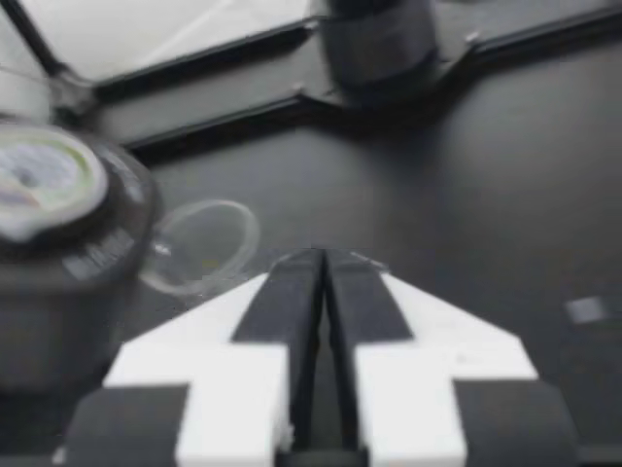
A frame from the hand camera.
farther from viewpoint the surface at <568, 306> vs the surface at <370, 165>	surface at <370, 165>
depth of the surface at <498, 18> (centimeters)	66.6
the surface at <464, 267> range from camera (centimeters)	46.8
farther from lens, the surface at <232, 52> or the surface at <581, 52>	surface at <232, 52>
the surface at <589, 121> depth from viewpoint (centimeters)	53.2
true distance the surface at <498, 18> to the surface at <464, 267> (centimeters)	33.3
